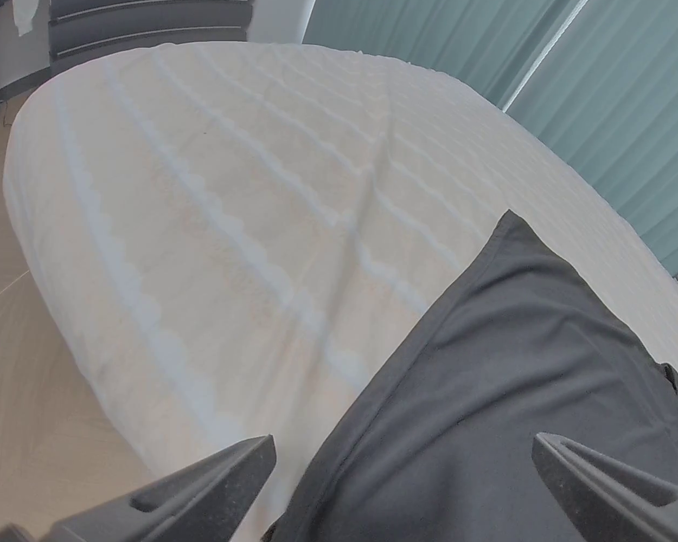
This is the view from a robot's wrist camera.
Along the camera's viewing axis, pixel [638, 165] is 35.1 inches out.
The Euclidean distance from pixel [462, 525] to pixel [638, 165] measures 69.7 inches.
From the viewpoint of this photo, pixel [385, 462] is 4.9 inches away.
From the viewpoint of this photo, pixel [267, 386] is 5.6 inches away.
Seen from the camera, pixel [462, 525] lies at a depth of 4.1 inches.
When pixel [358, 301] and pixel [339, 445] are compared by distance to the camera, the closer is pixel [339, 445].
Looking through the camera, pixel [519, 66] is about 43.6 inches away.
